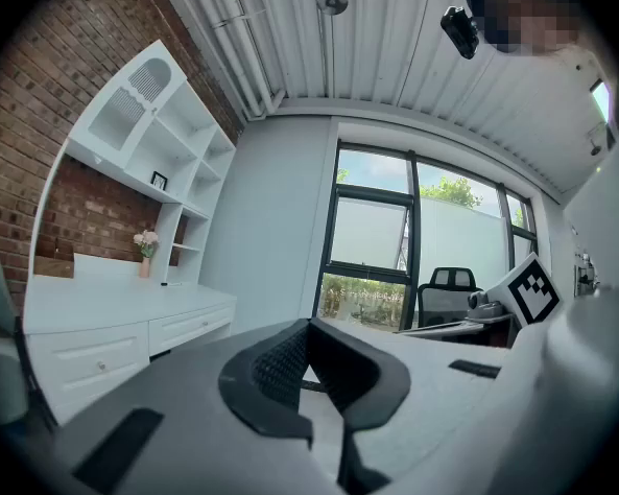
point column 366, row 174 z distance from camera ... 171 cm.
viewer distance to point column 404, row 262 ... 156 cm.
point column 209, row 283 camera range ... 131 cm.
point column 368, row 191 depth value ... 161 cm.
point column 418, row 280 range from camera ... 139 cm.
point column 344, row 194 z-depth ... 166 cm.
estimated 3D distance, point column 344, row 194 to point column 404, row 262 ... 98 cm.
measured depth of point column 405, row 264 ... 155 cm.
